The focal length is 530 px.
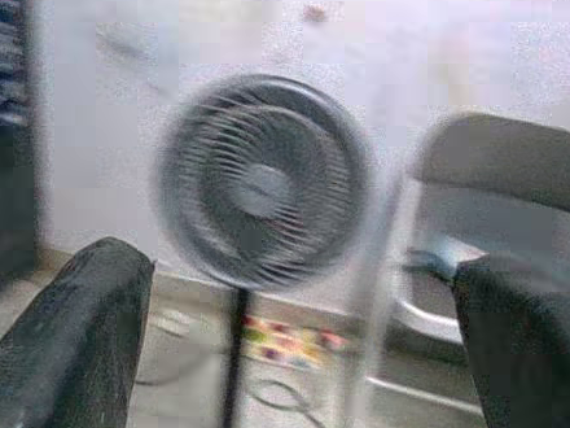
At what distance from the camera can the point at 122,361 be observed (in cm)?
7.9

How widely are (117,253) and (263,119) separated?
1.792ft

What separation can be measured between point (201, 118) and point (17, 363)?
0.583 m

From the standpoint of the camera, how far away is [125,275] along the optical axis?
8.2 centimetres

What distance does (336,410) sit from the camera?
1213mm

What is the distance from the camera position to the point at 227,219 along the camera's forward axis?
2.127 ft

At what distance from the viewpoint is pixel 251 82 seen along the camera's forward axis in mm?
617

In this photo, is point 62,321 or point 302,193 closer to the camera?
point 62,321

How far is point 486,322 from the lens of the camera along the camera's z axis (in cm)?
9.0

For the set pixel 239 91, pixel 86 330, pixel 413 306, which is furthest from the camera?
pixel 413 306

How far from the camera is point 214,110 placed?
2.035ft

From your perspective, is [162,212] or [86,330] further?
[162,212]

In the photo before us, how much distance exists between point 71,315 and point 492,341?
66 mm

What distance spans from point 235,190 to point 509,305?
1.840 feet

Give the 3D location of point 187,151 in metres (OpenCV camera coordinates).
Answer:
(-0.117, -0.074, 0.631)

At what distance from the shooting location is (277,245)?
2.144ft

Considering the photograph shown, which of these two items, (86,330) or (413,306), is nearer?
(86,330)

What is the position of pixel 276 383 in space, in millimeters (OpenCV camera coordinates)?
(-22, 413, 1268)

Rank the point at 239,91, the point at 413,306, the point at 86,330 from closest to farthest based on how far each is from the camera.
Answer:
the point at 86,330 → the point at 239,91 → the point at 413,306

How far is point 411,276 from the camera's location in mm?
1054

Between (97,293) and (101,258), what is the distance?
14 millimetres

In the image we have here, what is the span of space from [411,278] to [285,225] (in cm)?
48.7

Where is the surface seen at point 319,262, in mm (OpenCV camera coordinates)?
(42, 61, 654)
